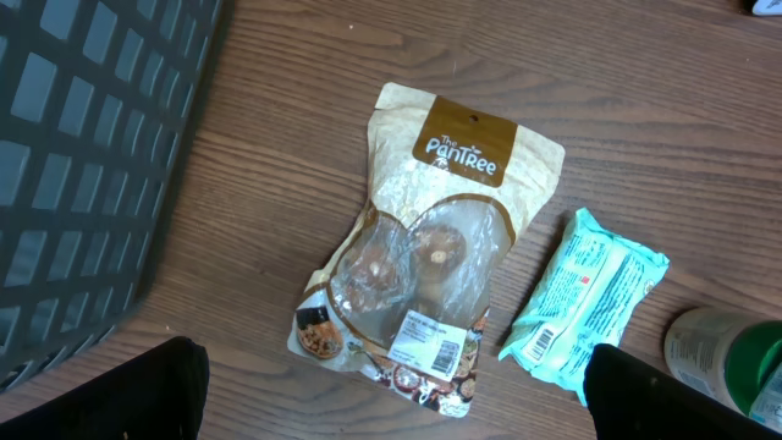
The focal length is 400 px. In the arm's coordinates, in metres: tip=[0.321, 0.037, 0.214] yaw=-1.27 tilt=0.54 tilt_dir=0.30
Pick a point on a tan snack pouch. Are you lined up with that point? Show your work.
Tan snack pouch: pixel (392, 312)
Going straight down, the gripper lands at: (391, 290)
Gap right in the picture ≈ 0.001 m
Gap up in the picture ≈ -0.015 m
Picture right, in the arm's axes = (cos(yaw), sin(yaw)) = (cos(-1.27), sin(-1.27)) = (0.296, -0.955)
Picture up, in the arm's axes = (-sin(yaw), cos(yaw)) = (0.955, 0.296)
Move = gap right × picture right + gap up × picture up = 0.001 × (0.296, -0.955) + (-0.015) × (0.955, 0.296) = (-0.014, -0.005) m
Goal = tip + move = (0.321, 0.037) + (-0.014, -0.005) = (0.307, 0.032) m
Length of the move = √((-0.014)² + (-0.005)²) = 0.015 m
Lined up (within 0.02 m)? 0.015 < 0.02, so yes
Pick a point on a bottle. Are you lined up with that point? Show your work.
Bottle: pixel (723, 344)
Going straight down, the gripper lands at: (391, 290)
Gap right in the picture ≈ 0.218 m
Gap up in the picture ≈ -0.031 m
Picture right, in the arm's axes = (cos(yaw), sin(yaw)) = (cos(-1.27), sin(-1.27)) = (0.296, -0.955)
Picture up, in the arm's axes = (-sin(yaw), cos(yaw)) = (0.955, 0.296)
Move = gap right × picture right + gap up × picture up = 0.218 × (0.296, -0.955) + (-0.031) × (0.955, 0.296) = (0.035, -0.217) m
Goal = tip + move = (0.321, 0.037) + (0.035, -0.217) = (0.356, -0.180) m
Length of the move = √(0.035² + (-0.217)²) = 0.220 m
Lined up (within 0.02 m)? 0.220 ≥ 0.02, so no
